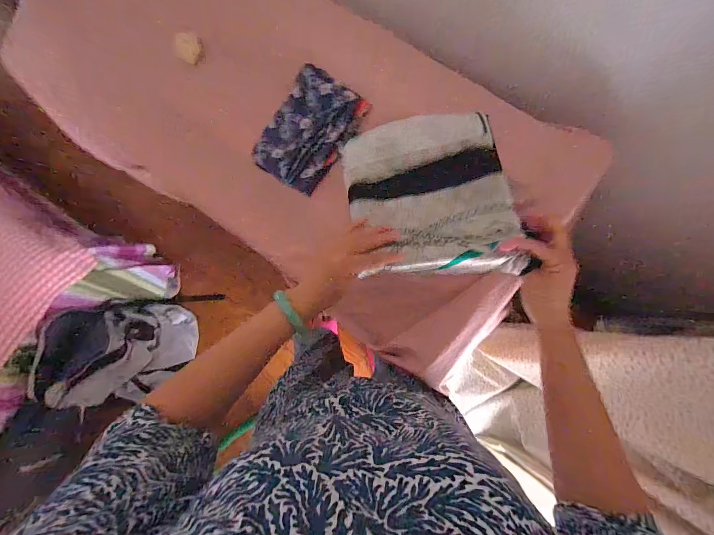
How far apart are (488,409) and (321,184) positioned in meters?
0.785

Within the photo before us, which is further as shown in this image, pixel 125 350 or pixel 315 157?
pixel 315 157

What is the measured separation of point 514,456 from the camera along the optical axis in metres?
0.942

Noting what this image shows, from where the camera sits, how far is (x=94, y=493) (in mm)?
237

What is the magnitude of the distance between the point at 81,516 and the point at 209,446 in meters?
0.126

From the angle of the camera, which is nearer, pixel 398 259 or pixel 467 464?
pixel 467 464

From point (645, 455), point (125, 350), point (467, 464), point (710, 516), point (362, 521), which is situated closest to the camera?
point (362, 521)

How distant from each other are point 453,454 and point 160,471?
0.236 metres

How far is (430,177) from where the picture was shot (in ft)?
1.735

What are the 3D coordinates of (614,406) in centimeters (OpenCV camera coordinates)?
(39.7, 21.4, 53.2)

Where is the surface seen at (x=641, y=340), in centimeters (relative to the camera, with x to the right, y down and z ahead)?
(40.2, 10.3, 48.8)

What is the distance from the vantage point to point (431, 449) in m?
0.277

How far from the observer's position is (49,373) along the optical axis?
265mm

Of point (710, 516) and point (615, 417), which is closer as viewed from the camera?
point (710, 516)

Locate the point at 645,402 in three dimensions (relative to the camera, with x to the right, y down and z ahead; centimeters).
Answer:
(40.8, 19.0, 48.8)

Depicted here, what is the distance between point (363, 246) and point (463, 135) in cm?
22.7

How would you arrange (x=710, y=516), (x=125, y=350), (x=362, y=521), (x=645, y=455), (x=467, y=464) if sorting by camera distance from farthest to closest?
(x=645, y=455), (x=710, y=516), (x=125, y=350), (x=467, y=464), (x=362, y=521)

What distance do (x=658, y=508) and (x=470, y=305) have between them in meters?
0.372

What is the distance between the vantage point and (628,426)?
51.4 cm

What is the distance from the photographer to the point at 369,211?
0.526 metres

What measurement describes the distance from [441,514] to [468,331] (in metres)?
0.322

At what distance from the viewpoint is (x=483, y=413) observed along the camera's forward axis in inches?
38.41

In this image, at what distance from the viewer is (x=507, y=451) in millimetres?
961
